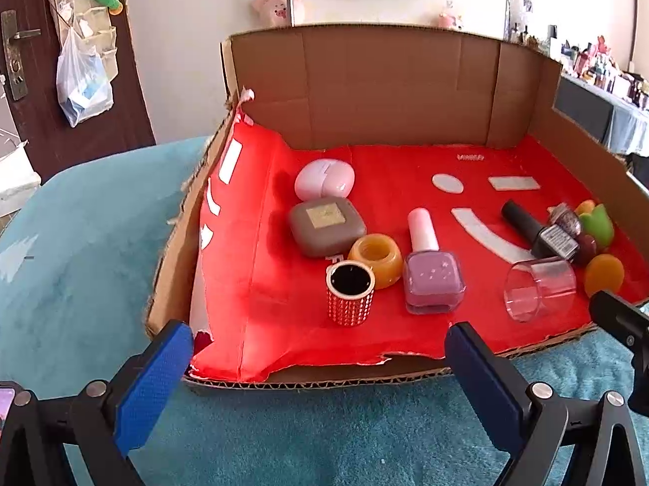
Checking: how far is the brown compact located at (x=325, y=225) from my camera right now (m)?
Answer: approx. 0.206 m
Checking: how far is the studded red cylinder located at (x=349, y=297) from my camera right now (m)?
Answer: approx. 0.151 m
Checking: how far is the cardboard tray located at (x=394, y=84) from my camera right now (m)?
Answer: approx. 0.280 m
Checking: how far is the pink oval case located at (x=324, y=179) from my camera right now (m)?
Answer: approx. 0.239 m
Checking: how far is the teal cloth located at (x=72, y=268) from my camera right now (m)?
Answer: approx. 0.213 m
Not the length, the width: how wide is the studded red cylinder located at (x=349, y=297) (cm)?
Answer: approx. 2.4 cm
